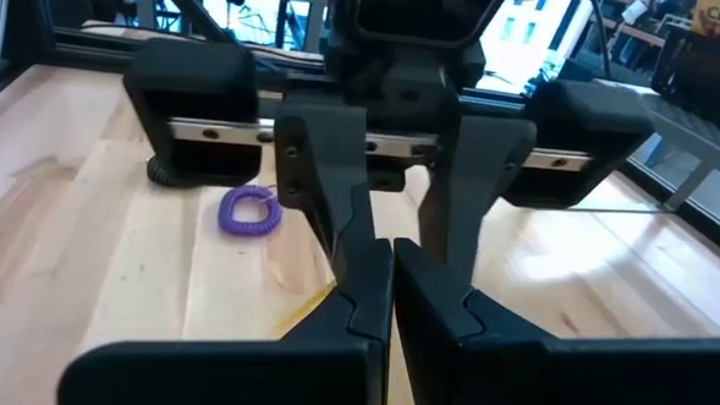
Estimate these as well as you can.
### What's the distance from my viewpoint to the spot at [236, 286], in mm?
The depth is 251 mm.

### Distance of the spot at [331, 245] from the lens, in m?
Somewhere near 0.137 m.

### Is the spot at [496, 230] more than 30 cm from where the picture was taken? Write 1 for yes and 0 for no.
1

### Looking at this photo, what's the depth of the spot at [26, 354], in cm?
That's 19.1 cm.

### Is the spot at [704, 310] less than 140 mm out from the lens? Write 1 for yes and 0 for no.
0

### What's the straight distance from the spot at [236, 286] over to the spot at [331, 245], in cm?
Estimated: 13.8 cm.

